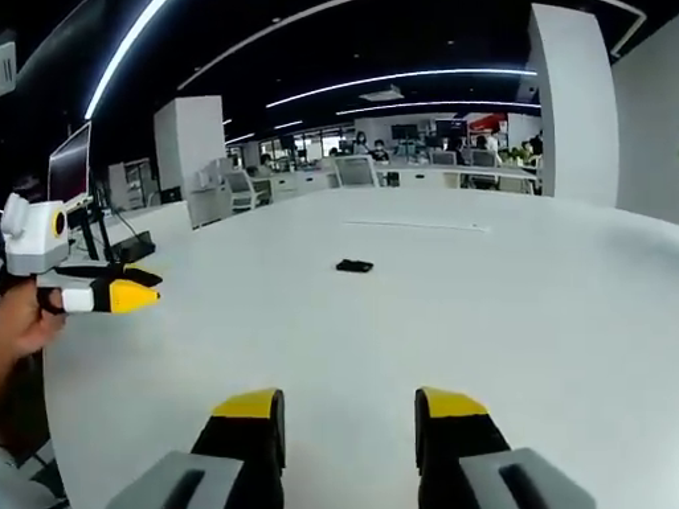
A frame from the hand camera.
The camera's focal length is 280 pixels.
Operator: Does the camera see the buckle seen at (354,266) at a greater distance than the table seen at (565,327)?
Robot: yes
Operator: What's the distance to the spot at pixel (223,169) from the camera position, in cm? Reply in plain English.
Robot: From the viewpoint of this photo, the spot at pixel (223,169) is 390.6 centimetres away.
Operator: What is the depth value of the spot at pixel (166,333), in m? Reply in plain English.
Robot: The spot at pixel (166,333) lies at roughly 0.233 metres from the camera.
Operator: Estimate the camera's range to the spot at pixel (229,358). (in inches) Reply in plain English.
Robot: The camera sees the spot at pixel (229,358) at a depth of 7.7 inches.
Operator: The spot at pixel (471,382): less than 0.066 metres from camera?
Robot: no
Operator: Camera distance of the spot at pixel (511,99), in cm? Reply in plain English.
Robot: The z-distance from the camera to the spot at pixel (511,99) is 409.1 centimetres.
